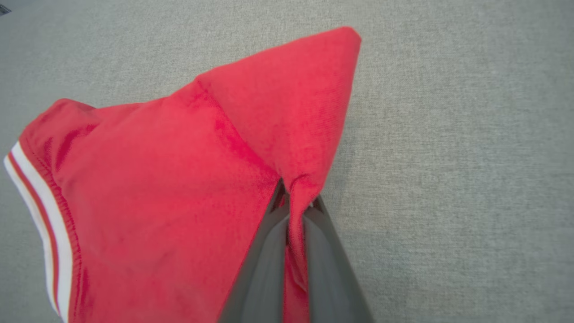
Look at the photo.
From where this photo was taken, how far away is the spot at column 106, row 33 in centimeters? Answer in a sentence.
That's 23.0 cm.
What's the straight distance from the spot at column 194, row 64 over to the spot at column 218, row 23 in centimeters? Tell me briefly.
~4.7 cm
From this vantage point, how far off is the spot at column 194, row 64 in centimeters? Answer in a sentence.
The depth is 18.9 cm.
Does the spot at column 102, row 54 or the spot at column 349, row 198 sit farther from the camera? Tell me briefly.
The spot at column 102, row 54, by depth.
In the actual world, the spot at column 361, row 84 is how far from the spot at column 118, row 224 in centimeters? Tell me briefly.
Straight line: 19.3 cm.
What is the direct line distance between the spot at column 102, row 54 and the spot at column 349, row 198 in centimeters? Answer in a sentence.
The distance is about 27.8 cm.
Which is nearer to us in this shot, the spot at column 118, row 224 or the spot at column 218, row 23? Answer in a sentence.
The spot at column 118, row 224 is nearer.
